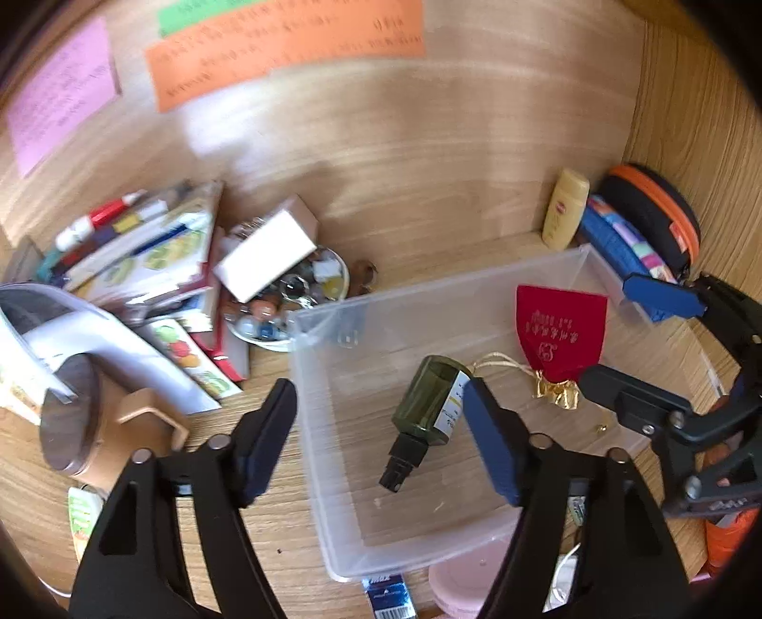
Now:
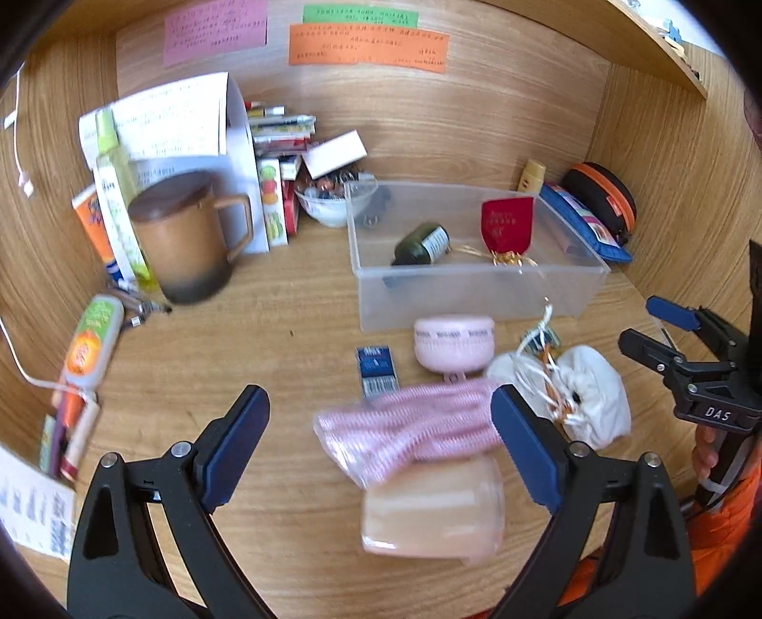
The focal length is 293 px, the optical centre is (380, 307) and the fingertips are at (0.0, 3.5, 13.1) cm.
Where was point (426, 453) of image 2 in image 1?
out of view
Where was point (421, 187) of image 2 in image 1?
[414, 294]
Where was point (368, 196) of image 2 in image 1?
[331, 321]
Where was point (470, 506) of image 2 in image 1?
out of view
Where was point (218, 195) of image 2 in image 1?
[118, 384]
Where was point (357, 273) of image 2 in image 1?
[334, 572]
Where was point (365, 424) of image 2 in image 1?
out of view
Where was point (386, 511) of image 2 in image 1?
out of view
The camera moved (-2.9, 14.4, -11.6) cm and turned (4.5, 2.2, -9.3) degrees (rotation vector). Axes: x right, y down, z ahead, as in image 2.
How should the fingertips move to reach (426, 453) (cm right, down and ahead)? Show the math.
Same point in image 1: out of view, so can't triangulate
Depth ≈ 13.6 cm
Right of the camera ≈ 2.4 cm
Down from the camera ≈ 7.4 cm
From the fingertips = (right, down, depth) - fingertips = (2.4, 7.4, 13.6) - (0.0, 3.5, 13.1) = (2.4, 3.9, 0.5) cm
If I closed now, would that point be between the fingertips? no
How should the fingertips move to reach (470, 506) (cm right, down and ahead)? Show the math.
Same point in image 1: out of view, so can't triangulate
Depth ≈ 12.2 cm
Right of the camera ≈ 4.7 cm
Down from the camera ≈ 10.4 cm
From the fingertips = (right, down, depth) - fingertips = (4.7, 10.4, 12.2) - (0.0, 3.5, 13.1) = (4.7, 6.9, -0.9) cm
If I closed now, would that point be between the fingertips? no
